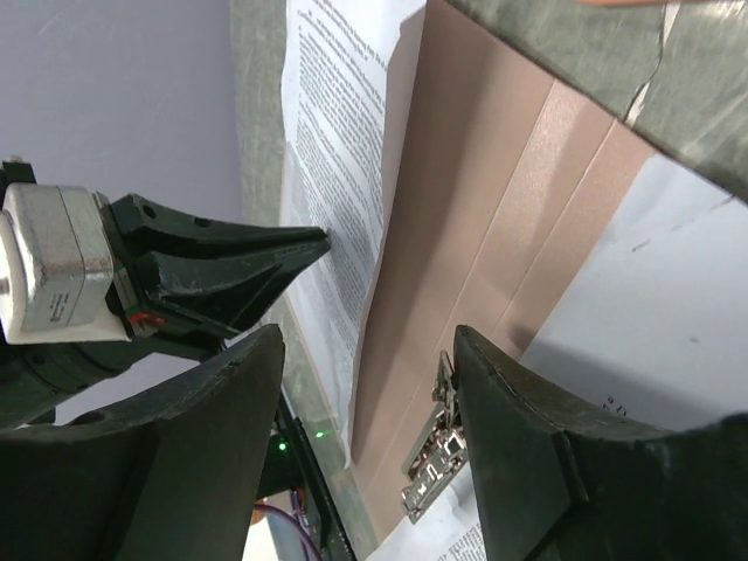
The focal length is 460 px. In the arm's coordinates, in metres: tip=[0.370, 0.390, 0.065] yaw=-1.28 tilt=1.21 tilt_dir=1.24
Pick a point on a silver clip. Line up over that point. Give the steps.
Silver clip: at (437, 458)
Going straight down, the gripper lands at: (475, 314)
Gap right in the image ≈ -0.001 m
Gap up in the image ≈ -0.060 m
Image right, in the arm's axes = (cos(yaw), sin(yaw)) = (cos(-1.28), sin(-1.28)) = (0.287, -0.958)
Image up, in the arm's axes = (-sin(yaw), cos(yaw)) = (0.958, 0.287)
Move = gap right · image right + gap up · image up = -0.001 · (0.287, -0.958) + (-0.060) · (0.958, 0.287) = (-0.058, -0.016) m
Goal = tip + move = (0.370, 0.390) + (-0.058, -0.016) = (0.312, 0.374) m
Length of the move = √((-0.058)² + (-0.016)²) = 0.060 m
Lined up already (within 0.02 m)? 0.060 ≥ 0.02, so no
